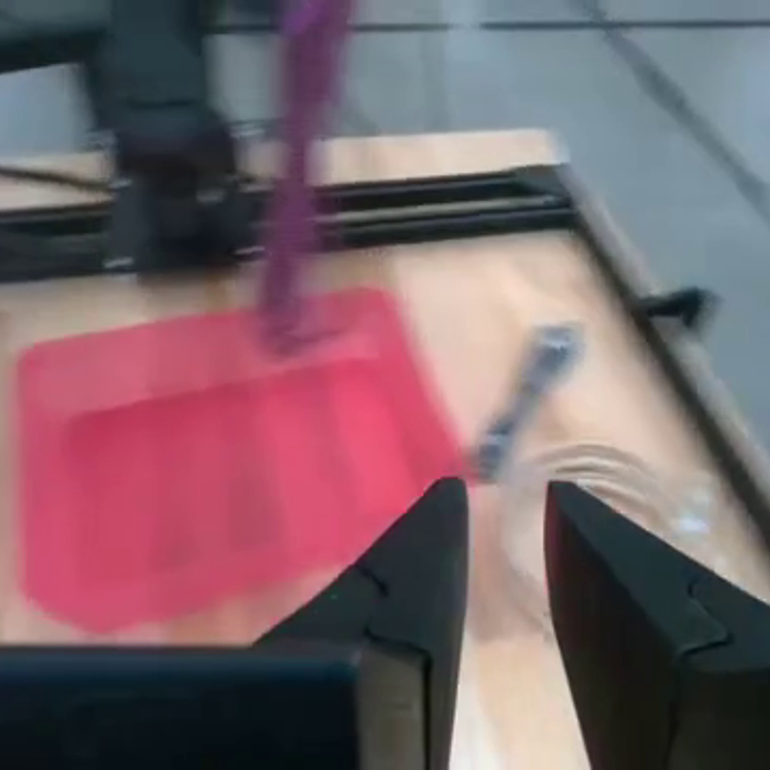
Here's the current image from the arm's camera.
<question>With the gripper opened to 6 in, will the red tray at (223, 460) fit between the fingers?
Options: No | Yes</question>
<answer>No</answer>
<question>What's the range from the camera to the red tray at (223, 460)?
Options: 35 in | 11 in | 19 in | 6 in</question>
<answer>19 in</answer>
